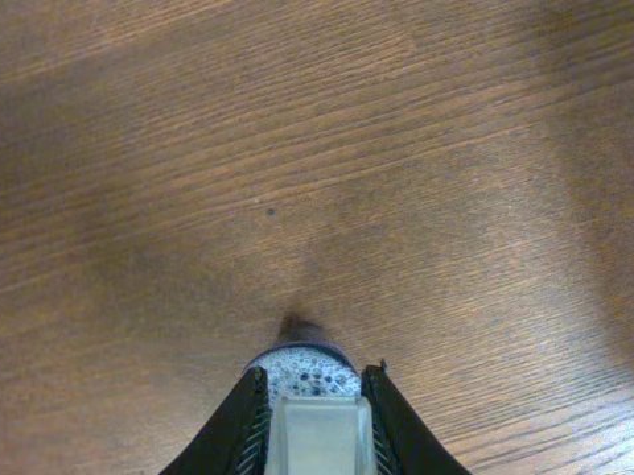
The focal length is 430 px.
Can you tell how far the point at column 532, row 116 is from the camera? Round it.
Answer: 21 cm
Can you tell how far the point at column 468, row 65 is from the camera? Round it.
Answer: 21 cm
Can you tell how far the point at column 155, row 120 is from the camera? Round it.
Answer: 23 cm
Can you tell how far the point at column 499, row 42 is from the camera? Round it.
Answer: 21 cm
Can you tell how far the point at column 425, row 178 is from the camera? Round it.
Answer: 21 cm
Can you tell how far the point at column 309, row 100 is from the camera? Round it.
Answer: 22 cm
